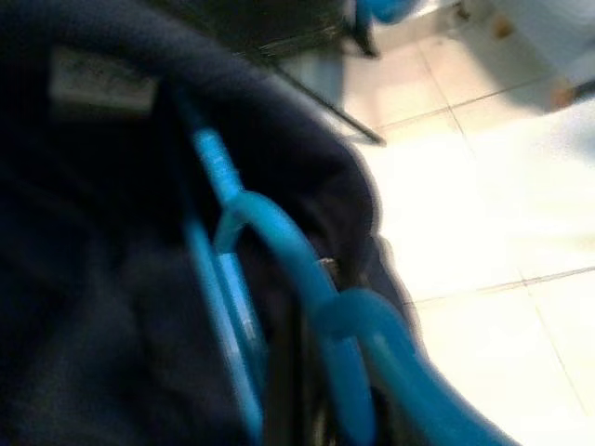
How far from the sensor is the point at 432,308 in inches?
33.30

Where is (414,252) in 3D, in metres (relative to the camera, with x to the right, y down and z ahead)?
(0.292, 0.081, 0.920)

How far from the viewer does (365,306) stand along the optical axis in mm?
63

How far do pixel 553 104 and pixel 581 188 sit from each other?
0.25 metres

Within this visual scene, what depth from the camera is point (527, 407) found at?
702 millimetres

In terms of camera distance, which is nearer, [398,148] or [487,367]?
[487,367]

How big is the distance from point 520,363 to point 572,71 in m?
0.64

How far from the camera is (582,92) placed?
2.968 feet

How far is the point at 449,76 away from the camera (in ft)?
3.61

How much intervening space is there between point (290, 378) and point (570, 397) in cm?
84.9

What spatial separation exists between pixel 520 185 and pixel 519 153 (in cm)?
9.0

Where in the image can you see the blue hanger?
[278, 250]

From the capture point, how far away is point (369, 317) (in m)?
0.06

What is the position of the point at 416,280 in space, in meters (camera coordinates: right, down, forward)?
(0.289, 0.145, 0.889)

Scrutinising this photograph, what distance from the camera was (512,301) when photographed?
0.79 meters

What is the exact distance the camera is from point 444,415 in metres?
0.05
